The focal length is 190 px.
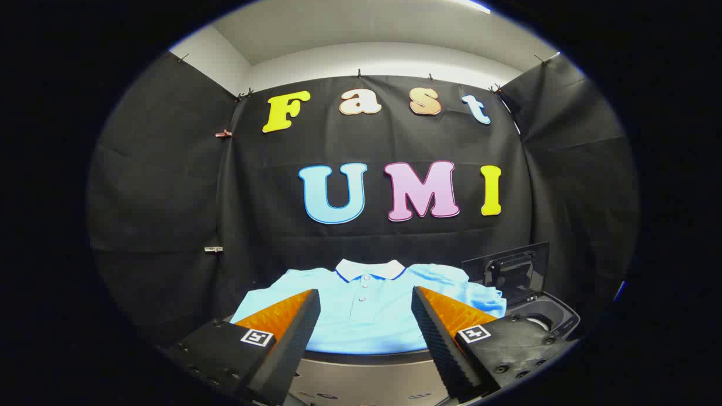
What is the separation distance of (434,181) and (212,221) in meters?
1.175

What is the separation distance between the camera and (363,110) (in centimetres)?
93.5

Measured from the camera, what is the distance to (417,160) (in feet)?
2.973

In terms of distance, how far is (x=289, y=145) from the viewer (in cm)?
91.3

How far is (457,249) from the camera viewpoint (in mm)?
854

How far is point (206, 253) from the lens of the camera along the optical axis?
2.308 feet

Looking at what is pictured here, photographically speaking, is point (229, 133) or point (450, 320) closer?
point (450, 320)

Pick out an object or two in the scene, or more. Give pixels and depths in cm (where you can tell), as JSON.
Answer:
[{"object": "washing machine", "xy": [545, 318]}, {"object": "light blue polo shirt", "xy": [364, 318], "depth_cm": 20.2}, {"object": "white ceiling", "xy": [361, 23]}]

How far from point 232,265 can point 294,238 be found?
41.8 centimetres

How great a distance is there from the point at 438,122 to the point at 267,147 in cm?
95.6

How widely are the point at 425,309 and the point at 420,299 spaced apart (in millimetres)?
14

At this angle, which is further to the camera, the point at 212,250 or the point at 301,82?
the point at 301,82

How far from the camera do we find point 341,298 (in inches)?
10.40

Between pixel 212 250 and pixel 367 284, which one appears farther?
pixel 212 250

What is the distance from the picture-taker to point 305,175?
898mm

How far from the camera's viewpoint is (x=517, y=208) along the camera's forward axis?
85.8 cm

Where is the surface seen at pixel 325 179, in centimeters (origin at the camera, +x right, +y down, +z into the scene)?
(-17.1, -12.8, 89.6)

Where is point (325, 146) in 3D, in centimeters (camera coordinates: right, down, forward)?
(-18.0, -32.3, 91.2)
